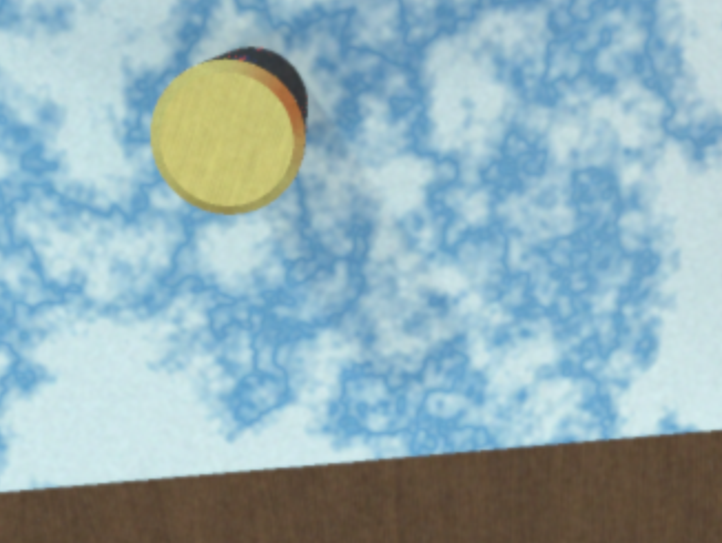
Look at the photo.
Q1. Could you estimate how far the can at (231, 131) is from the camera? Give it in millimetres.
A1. 293 mm

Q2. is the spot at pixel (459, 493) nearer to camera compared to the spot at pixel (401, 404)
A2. No

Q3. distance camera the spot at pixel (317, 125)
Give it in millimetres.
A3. 427 mm

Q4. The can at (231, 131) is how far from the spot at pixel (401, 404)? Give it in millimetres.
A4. 223 mm

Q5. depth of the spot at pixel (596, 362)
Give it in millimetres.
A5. 469 mm

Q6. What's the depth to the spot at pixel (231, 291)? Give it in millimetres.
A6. 448 mm

